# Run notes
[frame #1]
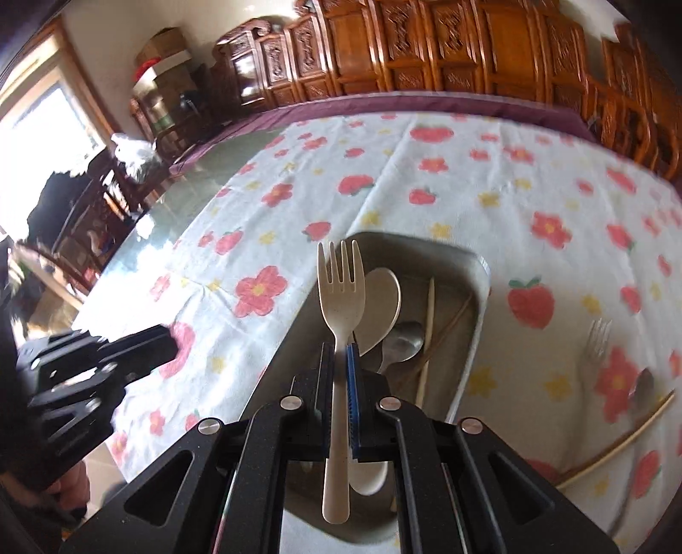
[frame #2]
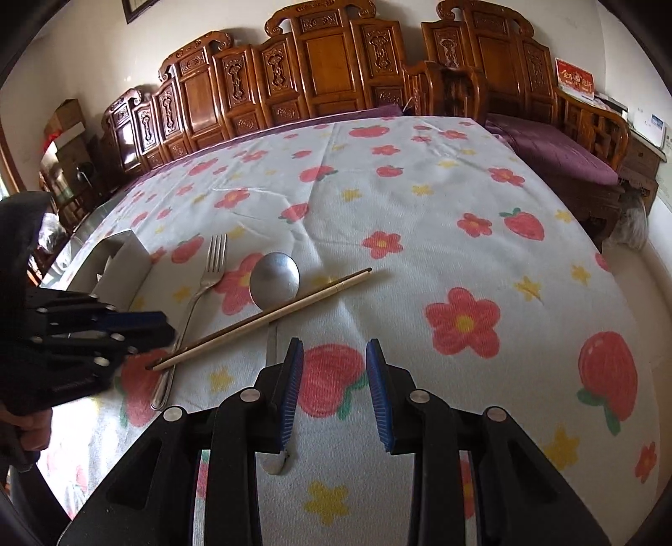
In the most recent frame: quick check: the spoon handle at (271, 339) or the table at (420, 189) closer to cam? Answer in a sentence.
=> The spoon handle is closest.
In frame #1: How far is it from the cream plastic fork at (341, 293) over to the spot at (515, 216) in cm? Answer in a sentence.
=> It's about 23.9 cm.
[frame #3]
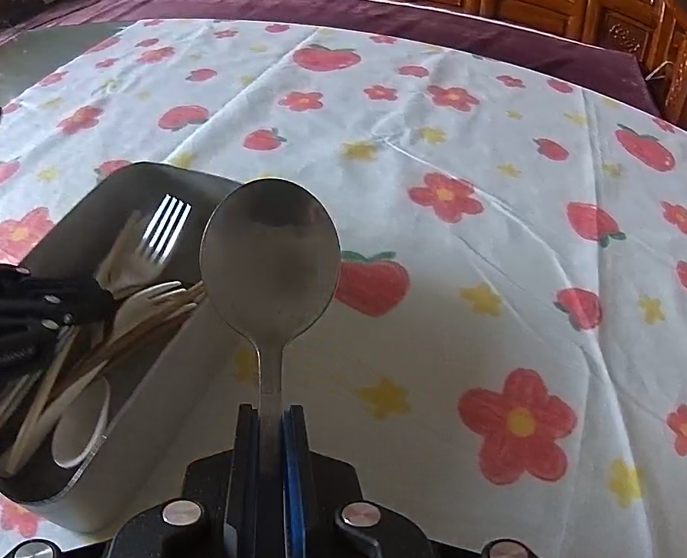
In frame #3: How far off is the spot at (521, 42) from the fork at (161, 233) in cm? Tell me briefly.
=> Roughly 93.2 cm.
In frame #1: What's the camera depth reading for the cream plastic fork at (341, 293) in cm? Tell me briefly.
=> About 14.1 cm.
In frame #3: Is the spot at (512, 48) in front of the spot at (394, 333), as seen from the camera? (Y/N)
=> N
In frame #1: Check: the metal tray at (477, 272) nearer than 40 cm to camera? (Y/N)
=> Y
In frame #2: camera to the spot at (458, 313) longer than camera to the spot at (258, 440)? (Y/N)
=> Y
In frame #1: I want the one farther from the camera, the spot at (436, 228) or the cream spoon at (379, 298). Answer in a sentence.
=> The spot at (436, 228) is the more distant one.
